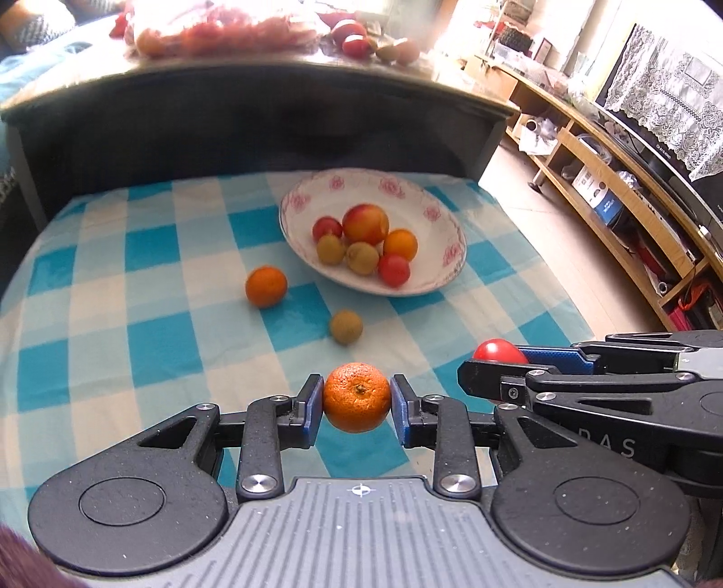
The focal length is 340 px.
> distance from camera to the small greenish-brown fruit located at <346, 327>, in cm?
25.2 cm
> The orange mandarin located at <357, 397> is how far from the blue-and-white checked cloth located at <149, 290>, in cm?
21.4 cm
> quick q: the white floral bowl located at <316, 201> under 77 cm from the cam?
yes
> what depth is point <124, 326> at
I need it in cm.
21.9 cm
